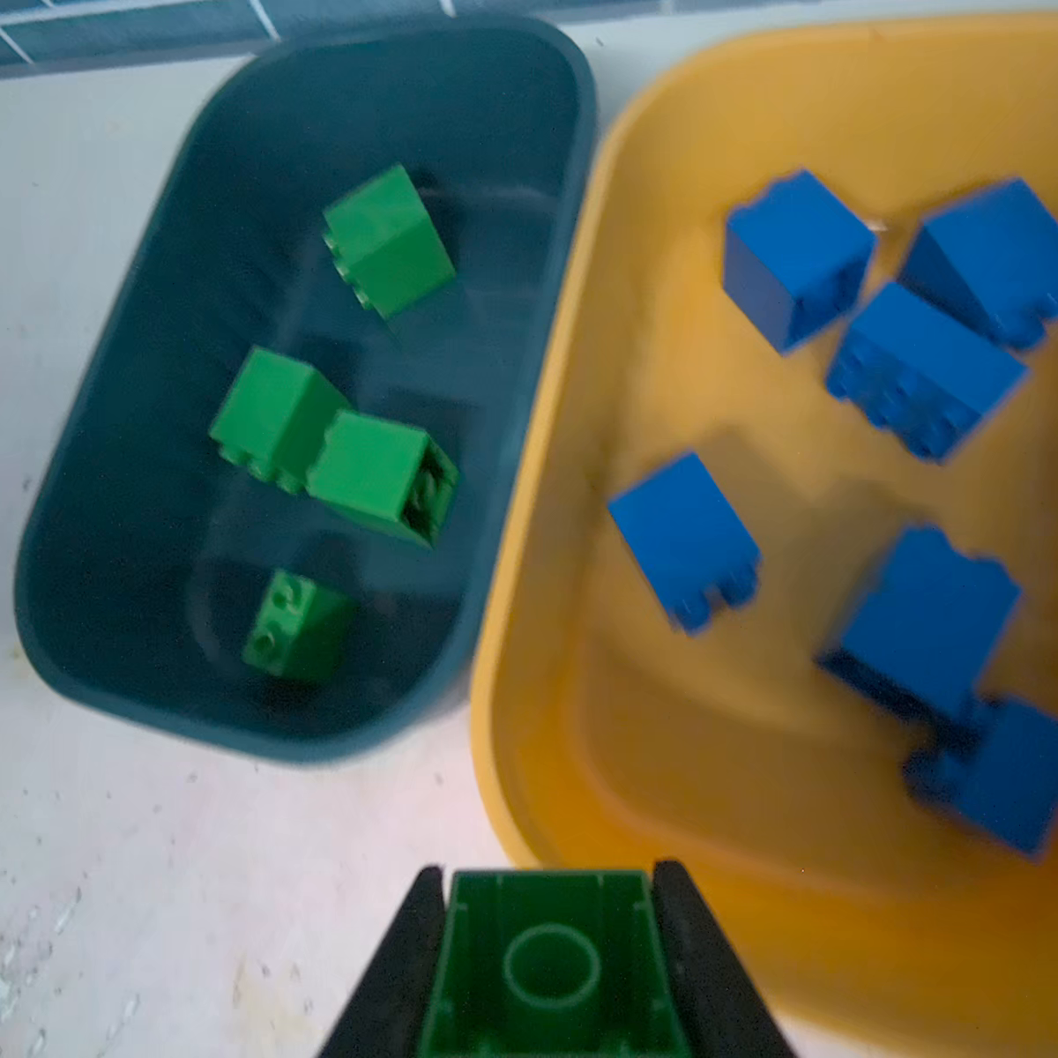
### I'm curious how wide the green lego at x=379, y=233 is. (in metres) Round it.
0.04 m.

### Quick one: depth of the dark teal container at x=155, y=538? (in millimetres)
232 mm.

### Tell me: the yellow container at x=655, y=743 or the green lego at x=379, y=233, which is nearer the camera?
The yellow container.

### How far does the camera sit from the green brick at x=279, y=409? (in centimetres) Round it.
23 cm.

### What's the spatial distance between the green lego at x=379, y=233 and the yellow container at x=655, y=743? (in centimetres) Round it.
21 cm.

